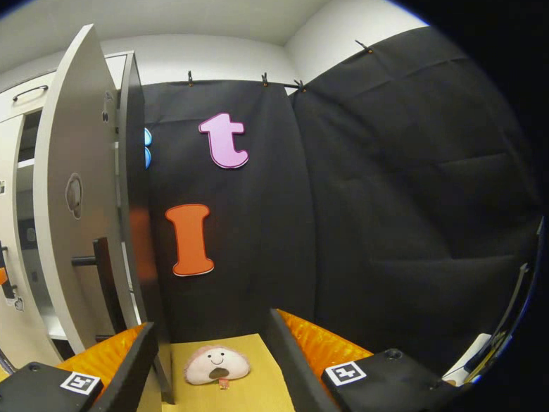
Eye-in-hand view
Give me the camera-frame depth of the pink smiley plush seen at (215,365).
approx. 209 millimetres
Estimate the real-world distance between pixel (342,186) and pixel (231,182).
approx. 191 millimetres
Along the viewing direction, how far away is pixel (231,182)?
approx. 370 millimetres
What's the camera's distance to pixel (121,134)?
approx. 139 millimetres
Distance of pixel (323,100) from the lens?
approx. 394 millimetres
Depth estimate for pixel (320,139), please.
approx. 408 millimetres
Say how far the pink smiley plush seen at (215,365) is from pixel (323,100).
approx. 521 millimetres
